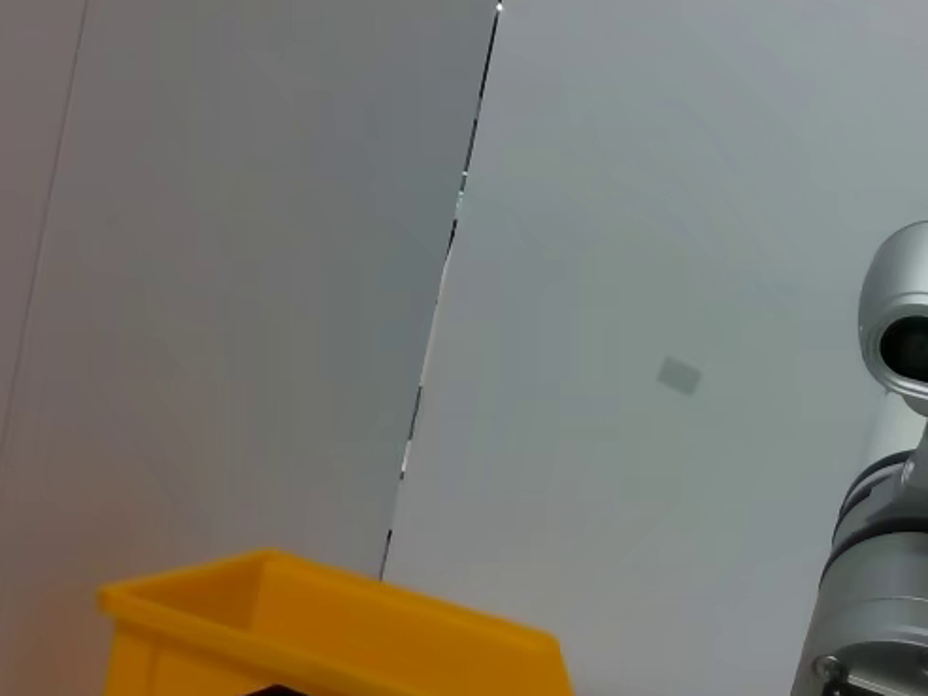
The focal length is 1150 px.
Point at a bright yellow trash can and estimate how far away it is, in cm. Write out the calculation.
Position in the image: (470, 681)
Edges: (108, 677), (566, 677)
Span in pixels = 566 - 108 = 458 px
True span ≈ 22.1 cm
Distance = focal length · true span / span in pixels = 1150 · 22.1 / 458 = 55.5 cm
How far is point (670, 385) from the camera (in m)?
0.856
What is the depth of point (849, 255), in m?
0.825
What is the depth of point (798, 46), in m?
0.829
